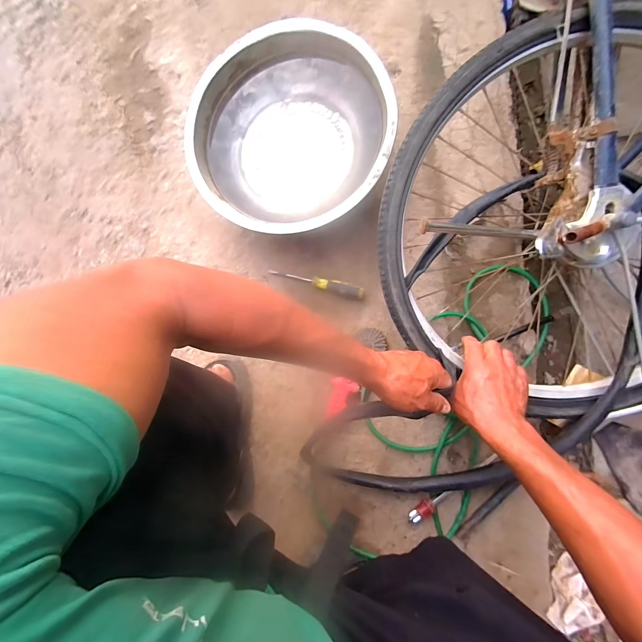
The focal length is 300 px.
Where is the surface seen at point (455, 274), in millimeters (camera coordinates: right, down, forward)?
(259, -88, 583)

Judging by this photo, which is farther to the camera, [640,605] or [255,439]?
[255,439]

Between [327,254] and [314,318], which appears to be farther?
[327,254]

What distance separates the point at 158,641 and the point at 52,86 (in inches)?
44.57

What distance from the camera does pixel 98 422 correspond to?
153 millimetres

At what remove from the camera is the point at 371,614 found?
0.30 m

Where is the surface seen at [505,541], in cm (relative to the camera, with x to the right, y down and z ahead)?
(33.0, 39.4, 53.3)

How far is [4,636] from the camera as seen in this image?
100mm

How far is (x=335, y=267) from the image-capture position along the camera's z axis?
609 mm

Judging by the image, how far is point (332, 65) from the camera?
56.7 cm

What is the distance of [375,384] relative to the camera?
0.34 meters

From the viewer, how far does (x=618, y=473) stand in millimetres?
503

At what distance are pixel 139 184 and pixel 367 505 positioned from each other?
0.84 meters

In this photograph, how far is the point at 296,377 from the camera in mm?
602

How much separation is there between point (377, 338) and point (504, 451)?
0.26 metres

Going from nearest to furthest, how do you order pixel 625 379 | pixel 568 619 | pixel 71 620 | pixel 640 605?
1. pixel 71 620
2. pixel 640 605
3. pixel 625 379
4. pixel 568 619

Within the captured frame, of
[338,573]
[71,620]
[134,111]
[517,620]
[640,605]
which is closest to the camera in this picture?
[71,620]

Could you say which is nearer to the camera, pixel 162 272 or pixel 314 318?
pixel 162 272

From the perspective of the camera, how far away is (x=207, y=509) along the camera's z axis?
0.41 meters

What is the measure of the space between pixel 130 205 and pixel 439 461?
0.85 m

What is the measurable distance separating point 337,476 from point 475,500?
0.24 meters

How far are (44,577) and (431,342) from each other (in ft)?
1.48

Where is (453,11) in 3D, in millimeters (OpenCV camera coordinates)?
(265, -616, 616)
